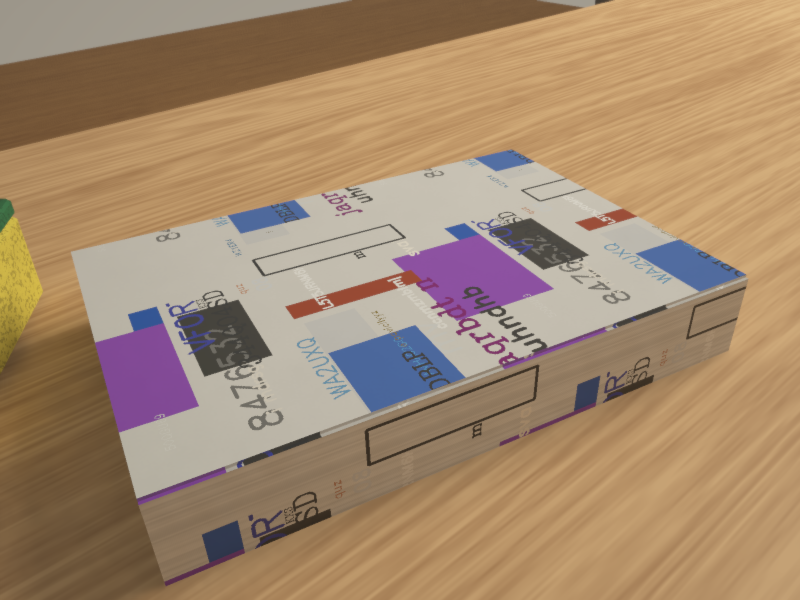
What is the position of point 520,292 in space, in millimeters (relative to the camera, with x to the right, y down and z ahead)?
(36, -2, 210)

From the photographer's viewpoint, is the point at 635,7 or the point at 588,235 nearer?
the point at 588,235

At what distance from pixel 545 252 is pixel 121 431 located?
0.451 ft

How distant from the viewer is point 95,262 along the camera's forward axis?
233 mm

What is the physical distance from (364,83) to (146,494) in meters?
0.40

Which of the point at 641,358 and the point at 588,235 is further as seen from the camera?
the point at 588,235

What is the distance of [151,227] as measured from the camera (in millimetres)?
317

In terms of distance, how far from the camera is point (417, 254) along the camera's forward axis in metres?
0.23

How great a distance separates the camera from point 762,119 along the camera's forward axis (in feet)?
1.35

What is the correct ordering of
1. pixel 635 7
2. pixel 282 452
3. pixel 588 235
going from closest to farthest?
pixel 282 452, pixel 588 235, pixel 635 7

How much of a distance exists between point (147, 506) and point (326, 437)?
4.1cm

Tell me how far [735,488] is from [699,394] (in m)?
0.04

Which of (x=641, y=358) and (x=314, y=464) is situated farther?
(x=641, y=358)

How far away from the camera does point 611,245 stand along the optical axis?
232 millimetres

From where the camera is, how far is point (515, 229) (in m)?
0.24

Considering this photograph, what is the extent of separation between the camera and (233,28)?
4.57m

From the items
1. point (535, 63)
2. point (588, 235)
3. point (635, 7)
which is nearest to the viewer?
point (588, 235)

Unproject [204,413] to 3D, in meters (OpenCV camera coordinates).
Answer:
(-0.047, 0.027, 0.169)

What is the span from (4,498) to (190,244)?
96 millimetres

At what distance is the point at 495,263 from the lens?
0.23m

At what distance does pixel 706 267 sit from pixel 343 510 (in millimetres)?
132

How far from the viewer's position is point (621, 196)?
0.33 meters

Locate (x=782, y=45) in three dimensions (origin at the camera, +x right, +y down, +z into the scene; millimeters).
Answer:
(299, -199, 553)
